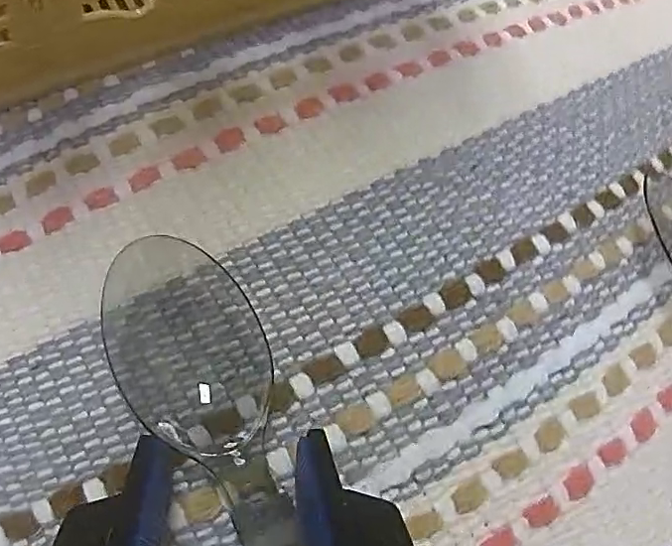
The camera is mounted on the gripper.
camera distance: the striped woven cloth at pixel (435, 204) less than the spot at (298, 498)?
no
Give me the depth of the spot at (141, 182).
approx. 6.2 in
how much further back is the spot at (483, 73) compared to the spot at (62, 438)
approx. 2.7 in
